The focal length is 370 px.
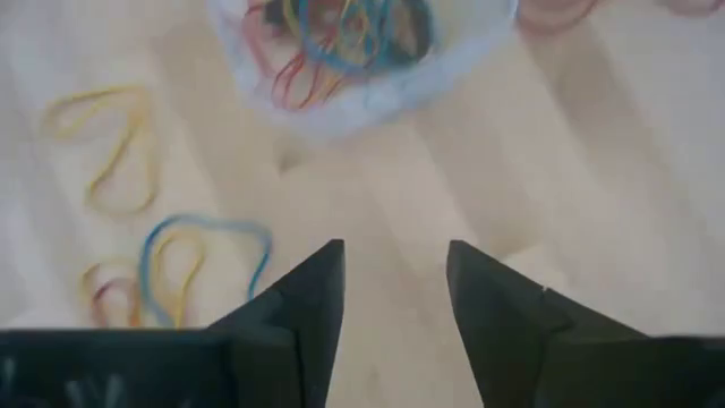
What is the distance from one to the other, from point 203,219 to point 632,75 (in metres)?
0.305

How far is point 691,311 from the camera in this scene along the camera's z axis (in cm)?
23.2

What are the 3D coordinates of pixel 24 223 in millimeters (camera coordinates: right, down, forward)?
(-229, 13, 246)

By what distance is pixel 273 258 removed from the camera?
0.240m

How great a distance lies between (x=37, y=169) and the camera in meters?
0.249

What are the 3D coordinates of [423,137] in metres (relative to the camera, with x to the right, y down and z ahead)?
(0.040, -0.044, 0.246)

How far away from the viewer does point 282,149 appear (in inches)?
9.71

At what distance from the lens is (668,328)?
9.09 inches

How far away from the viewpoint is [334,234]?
24.1 centimetres

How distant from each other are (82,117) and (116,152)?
0.036 metres

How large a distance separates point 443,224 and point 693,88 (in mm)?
193

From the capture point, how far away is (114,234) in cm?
24.3

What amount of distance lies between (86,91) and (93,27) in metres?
0.047

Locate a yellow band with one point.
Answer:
(120, 154)

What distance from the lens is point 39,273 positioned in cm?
24.2
